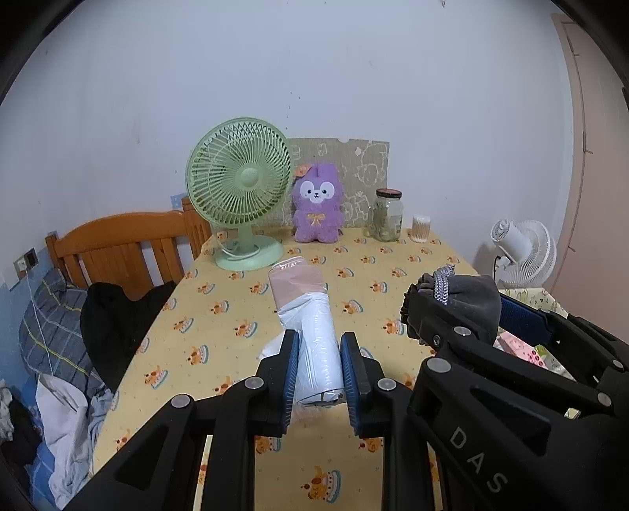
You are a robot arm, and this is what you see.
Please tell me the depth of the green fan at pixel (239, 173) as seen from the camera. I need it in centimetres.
38.3 cm
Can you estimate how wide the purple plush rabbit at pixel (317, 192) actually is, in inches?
5.0 in
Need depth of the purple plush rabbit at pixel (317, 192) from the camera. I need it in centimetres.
61.2 cm
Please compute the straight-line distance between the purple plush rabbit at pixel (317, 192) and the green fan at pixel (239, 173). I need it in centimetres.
27.0 cm
